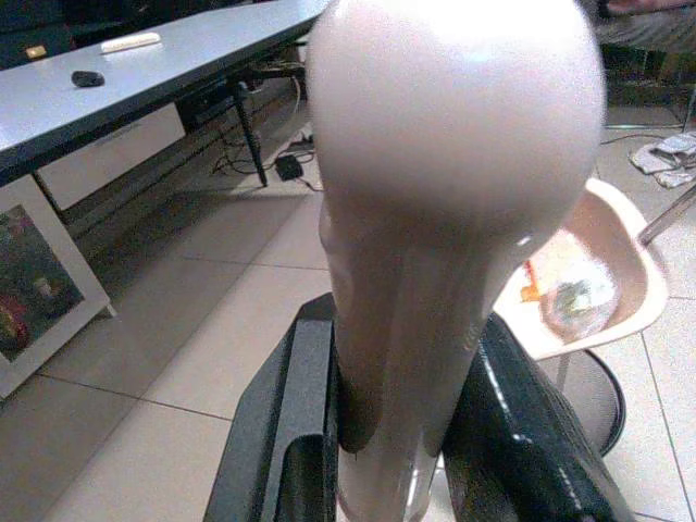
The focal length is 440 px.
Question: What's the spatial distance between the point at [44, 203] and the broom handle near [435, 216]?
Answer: About 126.4 cm

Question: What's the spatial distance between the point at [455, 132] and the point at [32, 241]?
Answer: About 128.0 cm

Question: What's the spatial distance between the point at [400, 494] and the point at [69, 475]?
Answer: About 104.8 cm

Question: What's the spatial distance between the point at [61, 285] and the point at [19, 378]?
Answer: About 24.3 cm

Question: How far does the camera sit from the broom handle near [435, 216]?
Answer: About 5.4 cm

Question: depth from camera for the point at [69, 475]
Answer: About 87.8 cm

